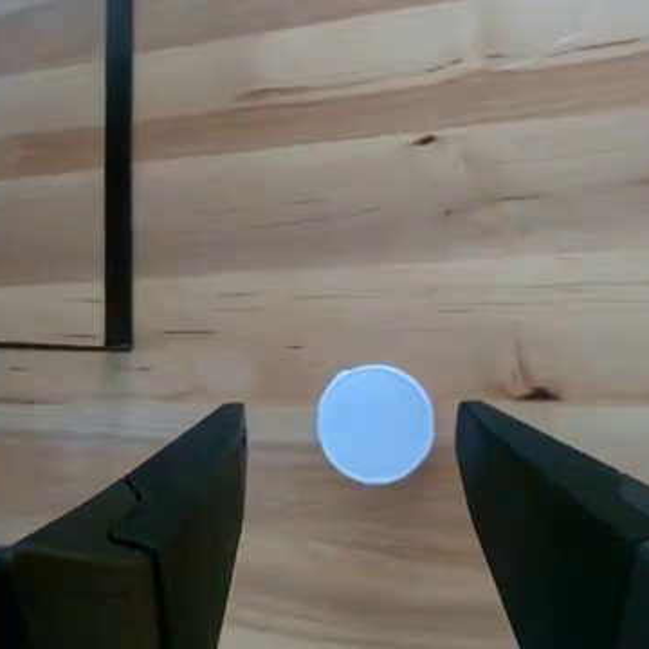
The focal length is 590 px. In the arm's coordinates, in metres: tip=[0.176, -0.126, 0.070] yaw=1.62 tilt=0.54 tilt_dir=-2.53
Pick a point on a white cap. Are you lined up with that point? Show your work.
White cap: at (375, 411)
Where the gripper would land: (381, 418)
Offset right in the picture ~ -0.001 m
Offset up in the picture ~ 0.001 m
Picture right, in the arm's axes = (cos(yaw), sin(yaw)) = (cos(1.62), sin(1.62)) = (-0.049, 0.999)
Picture up, in the arm's axes = (-sin(yaw), cos(yaw)) = (-0.999, -0.049)
Move = offset right * picture right + offset up * picture up = -0.001 * (-0.049, 0.999) + 0.001 * (-0.999, -0.049) = (-0.001, -0.001) m
New position = tip + move = (0.176, -0.126) + (-0.001, -0.001) = (0.175, -0.127) m
Length of the move = sqrt((-0.001)**2 + (-0.001)**2) = 0.001 m
Lined up (within 0.02 m)? 0.001 < 0.02, so yes
